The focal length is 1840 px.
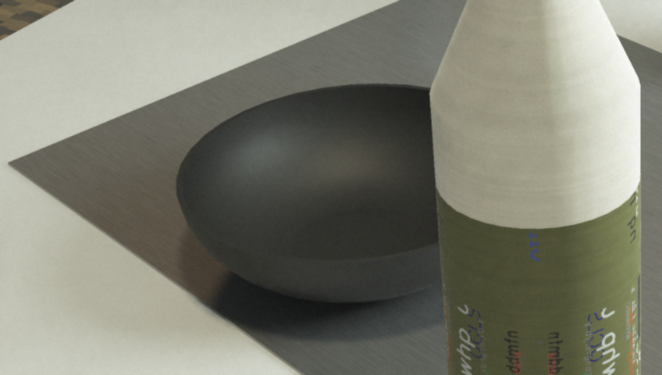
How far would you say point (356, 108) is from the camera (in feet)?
3.228

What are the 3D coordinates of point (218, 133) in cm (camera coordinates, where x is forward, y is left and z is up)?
(95.2, 5.8, 2.8)

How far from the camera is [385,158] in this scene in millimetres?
979

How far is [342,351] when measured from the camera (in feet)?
2.819

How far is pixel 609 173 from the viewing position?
654mm

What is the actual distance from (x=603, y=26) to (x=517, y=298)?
0.104m

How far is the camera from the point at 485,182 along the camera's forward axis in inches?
25.72

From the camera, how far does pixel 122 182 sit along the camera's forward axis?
3.327 ft

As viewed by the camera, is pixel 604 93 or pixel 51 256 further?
pixel 51 256

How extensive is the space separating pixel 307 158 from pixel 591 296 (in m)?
0.328

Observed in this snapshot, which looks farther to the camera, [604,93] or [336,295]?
[336,295]

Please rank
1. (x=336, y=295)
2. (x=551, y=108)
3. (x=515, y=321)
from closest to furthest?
(x=551, y=108), (x=515, y=321), (x=336, y=295)

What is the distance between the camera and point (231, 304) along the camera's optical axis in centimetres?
90.1

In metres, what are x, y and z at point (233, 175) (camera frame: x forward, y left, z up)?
(0.957, 0.051, 0.006)

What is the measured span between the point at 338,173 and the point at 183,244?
3.61 inches

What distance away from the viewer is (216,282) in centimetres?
91.9

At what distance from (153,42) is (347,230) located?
0.915 feet
